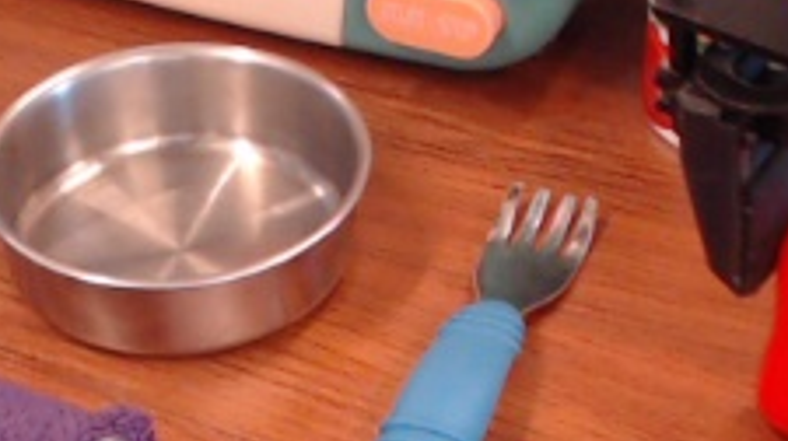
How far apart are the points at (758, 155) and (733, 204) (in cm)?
1.1
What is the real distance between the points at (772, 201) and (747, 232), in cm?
1.1
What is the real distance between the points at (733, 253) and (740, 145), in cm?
2.9
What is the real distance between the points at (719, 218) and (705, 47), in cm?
3.7
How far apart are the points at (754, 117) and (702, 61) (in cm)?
1.6
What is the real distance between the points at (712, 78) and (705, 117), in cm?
0.8
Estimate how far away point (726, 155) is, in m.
0.443
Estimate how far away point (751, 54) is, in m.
0.440
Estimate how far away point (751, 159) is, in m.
0.448
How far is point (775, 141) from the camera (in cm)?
45.5
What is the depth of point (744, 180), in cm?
44.9
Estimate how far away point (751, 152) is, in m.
0.447
